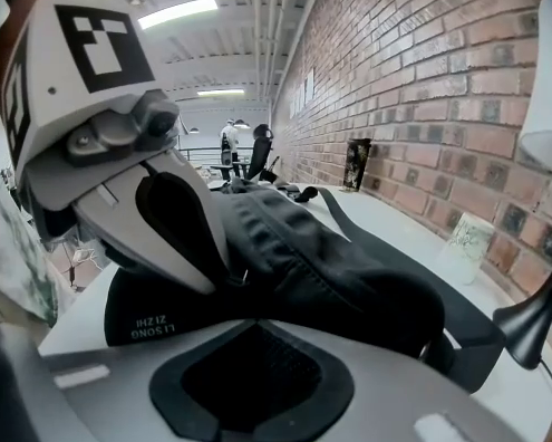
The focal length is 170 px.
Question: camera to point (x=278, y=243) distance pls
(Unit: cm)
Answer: 11.8 centimeters

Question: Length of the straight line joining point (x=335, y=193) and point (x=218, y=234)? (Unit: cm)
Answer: 51.5 centimeters

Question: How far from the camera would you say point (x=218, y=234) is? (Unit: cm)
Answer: 12.6 centimeters

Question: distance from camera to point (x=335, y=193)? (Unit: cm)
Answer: 56.6 centimeters

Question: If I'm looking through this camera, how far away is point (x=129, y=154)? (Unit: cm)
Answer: 7.0 centimeters

